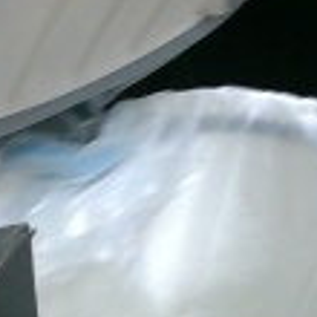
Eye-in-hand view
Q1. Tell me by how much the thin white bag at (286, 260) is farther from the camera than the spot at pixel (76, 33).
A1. ~89 millimetres

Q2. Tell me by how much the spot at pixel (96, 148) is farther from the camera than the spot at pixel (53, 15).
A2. ~55 millimetres

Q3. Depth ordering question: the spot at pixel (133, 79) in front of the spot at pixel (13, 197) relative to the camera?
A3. nope

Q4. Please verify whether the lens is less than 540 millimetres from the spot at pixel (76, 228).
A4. yep

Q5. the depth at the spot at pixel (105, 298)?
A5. ~259 millimetres

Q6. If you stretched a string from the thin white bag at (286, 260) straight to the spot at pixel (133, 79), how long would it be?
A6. ~116 millimetres

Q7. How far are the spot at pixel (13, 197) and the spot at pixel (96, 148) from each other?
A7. ~38 millimetres

